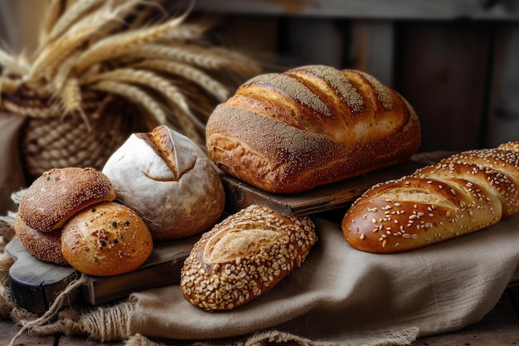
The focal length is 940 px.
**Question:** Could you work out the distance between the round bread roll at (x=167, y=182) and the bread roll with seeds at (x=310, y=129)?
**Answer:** 17.3 cm

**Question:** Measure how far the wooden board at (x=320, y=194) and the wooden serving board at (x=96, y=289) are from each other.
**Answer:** 27.4 cm

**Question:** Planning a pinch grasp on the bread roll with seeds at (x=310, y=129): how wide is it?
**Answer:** 13.6 cm

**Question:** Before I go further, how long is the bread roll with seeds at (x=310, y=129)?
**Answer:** 24.5 cm

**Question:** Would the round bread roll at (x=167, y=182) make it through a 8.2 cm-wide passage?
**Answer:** No

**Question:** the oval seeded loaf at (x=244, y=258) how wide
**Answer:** 8.3 cm

